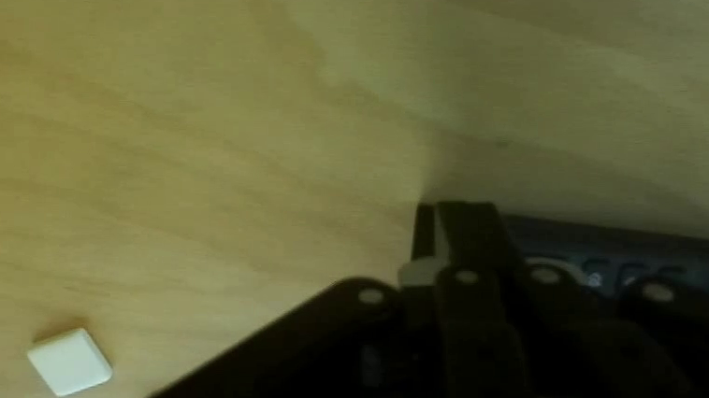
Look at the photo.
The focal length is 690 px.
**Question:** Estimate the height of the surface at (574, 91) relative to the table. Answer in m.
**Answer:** approximately 0.000 metres

